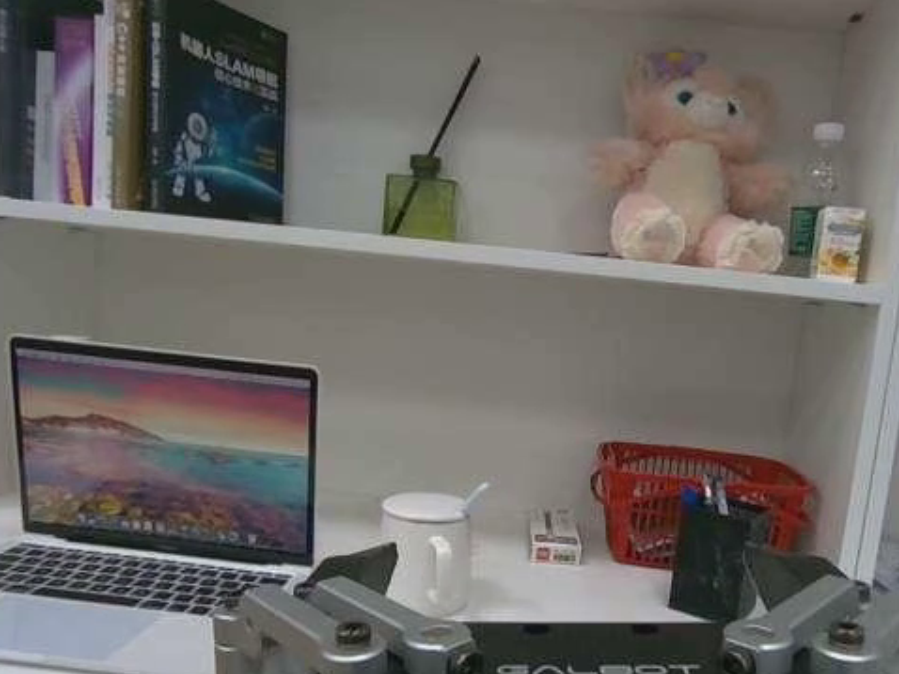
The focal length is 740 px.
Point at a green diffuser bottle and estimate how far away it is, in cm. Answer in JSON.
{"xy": [422, 194], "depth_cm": 93.3}
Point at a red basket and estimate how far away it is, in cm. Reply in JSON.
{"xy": [640, 479], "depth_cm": 82.3}
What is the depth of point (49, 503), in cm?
72.3
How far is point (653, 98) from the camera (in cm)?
86.8
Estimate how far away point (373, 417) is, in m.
1.011
